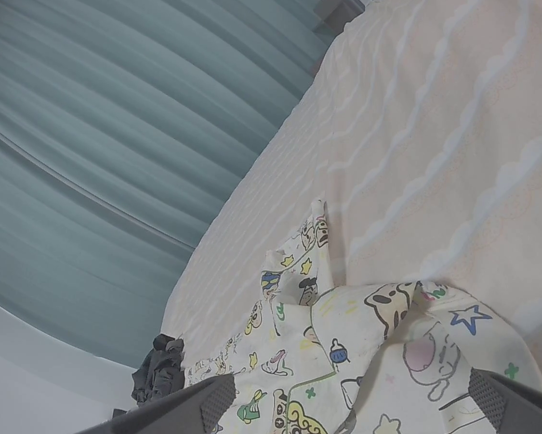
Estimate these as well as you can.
Q1. The spot at (254,297) — depth? (Unit: centimeters) No need to be exact.
A1. About 41 cm

Q2. The spot at (416,135) — depth? (Unit: centimeters) No need to be exact.
A2. About 23 cm

Q3. The spot at (380,339) — depth? (Unit: centimeters) No need to be exact.
A3. About 13 cm

Q4. The spot at (241,122) — depth? (Unit: centimeters) No need to be exact.
A4. About 146 cm

Q5. The spot at (536,241) — depth? (Unit: centimeters) No need to be exact.
A5. About 9 cm

Q6. The spot at (355,328) — depth? (Unit: centimeters) No need to be exact.
A6. About 15 cm

Q7. For this image, determine the depth of the spot at (465,252). (Unit: centimeters) No need to be exact.
A7. About 13 cm

